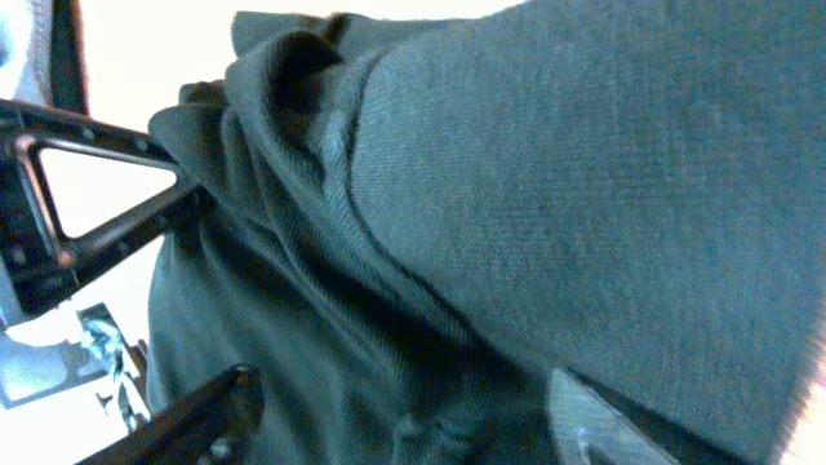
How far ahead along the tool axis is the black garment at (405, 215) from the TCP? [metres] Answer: 0.017 m
